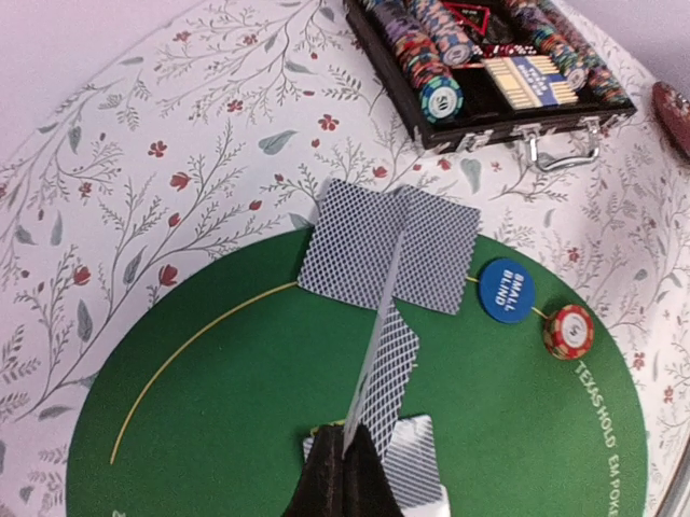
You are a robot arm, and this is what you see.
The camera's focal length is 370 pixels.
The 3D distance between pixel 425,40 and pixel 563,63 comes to 168 mm.
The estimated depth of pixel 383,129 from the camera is 289 mm.
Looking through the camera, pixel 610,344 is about 249 mm away.
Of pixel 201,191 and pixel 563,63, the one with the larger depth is pixel 563,63.
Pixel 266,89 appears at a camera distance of 292 mm.
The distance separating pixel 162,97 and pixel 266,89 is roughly 96 mm.
